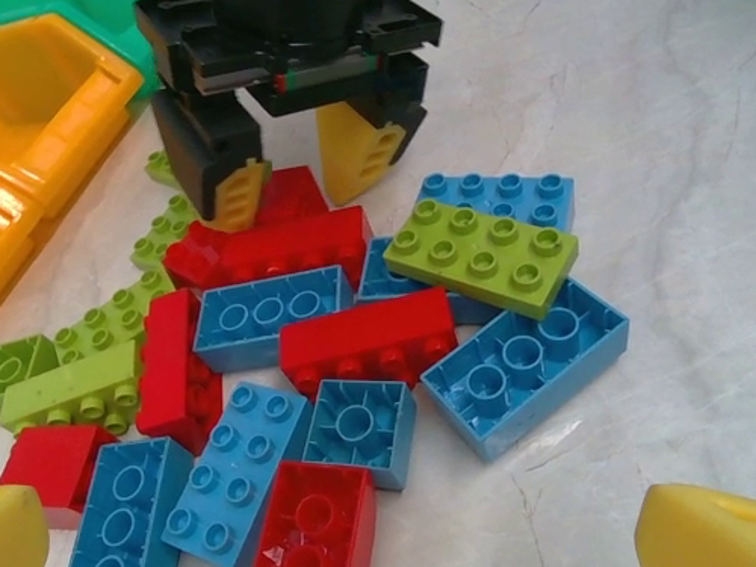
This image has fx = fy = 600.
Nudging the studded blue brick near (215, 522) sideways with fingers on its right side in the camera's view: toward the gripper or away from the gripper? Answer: away from the gripper
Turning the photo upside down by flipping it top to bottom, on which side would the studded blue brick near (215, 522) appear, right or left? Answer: left
